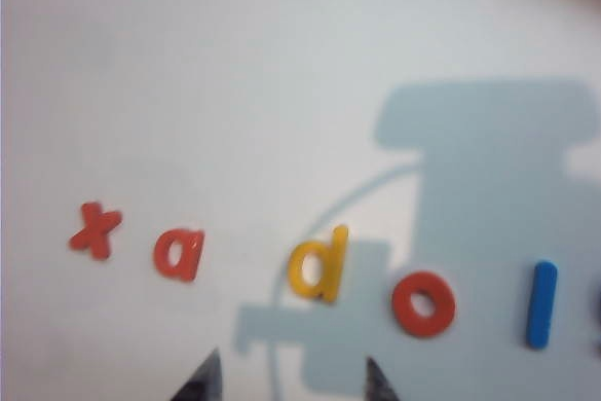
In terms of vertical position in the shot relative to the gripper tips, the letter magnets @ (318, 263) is further up.
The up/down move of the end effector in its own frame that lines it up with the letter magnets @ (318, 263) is 0.05 meters down.
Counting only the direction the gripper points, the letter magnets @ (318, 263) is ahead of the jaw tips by 0.09 meters.
